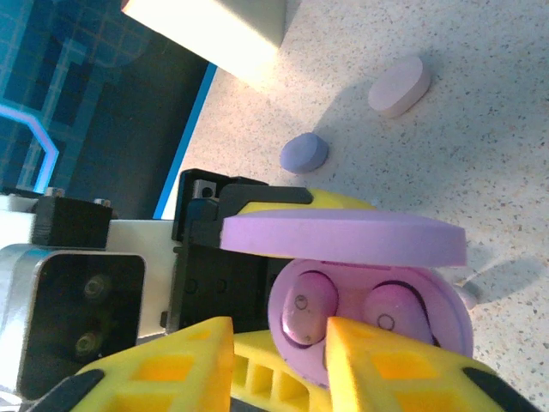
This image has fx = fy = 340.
How far is pixel column 120, row 281 from where the picture was taken? A rough figure will do. Approx. 11 centimeters
Pixel column 501, row 311 or pixel column 440, row 305: which one is nearer the camera? Pixel column 440, row 305
Give me the direct distance from pixel column 208, row 354 to pixel column 501, row 311. A rough figure will do. Approx. 24 centimeters
